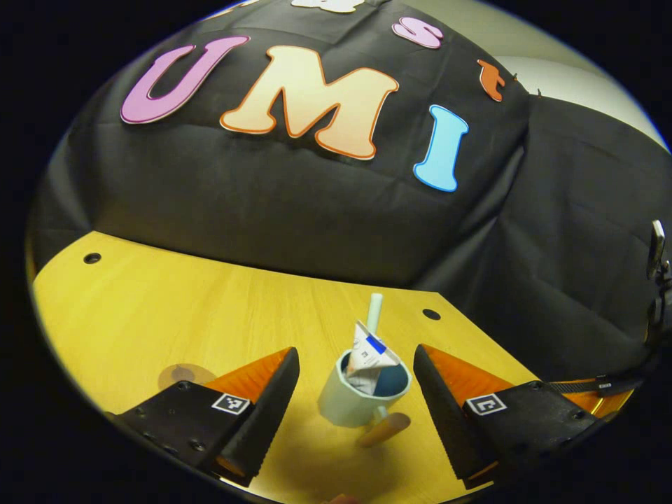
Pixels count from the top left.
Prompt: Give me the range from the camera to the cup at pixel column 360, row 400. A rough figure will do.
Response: 15 centimetres.

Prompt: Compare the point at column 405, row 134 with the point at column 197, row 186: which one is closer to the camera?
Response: The point at column 197, row 186.

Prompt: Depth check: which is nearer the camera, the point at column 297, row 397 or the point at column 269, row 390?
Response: The point at column 269, row 390.

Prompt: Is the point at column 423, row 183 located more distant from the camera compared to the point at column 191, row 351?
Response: Yes.

